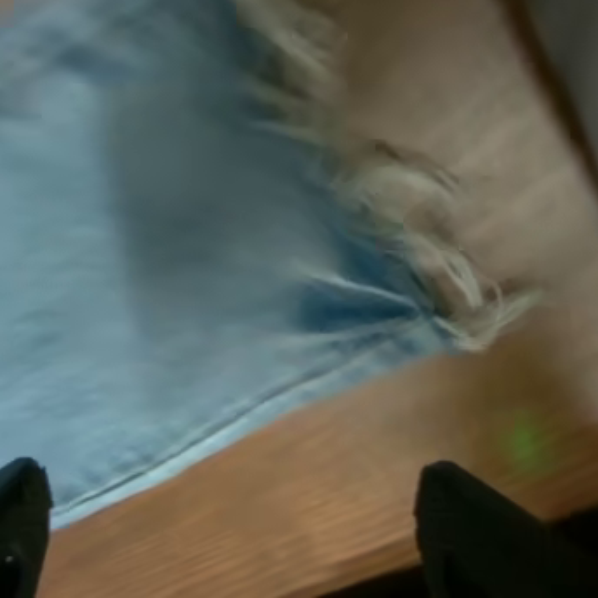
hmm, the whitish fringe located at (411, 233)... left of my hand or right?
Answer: right
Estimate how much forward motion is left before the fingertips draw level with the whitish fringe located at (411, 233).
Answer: roughly 0.065 m
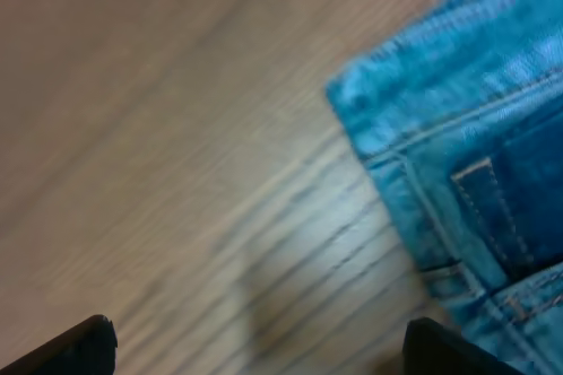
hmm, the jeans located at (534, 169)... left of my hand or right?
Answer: right
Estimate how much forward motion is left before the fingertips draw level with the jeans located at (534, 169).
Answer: roughly 0.044 m
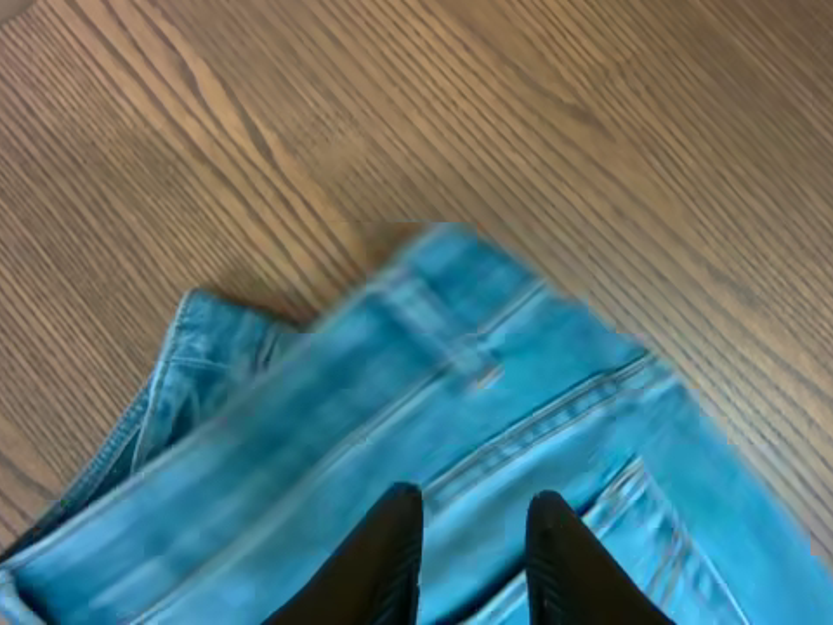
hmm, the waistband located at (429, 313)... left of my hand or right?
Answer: left
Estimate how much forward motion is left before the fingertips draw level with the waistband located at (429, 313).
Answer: roughly 0.148 m
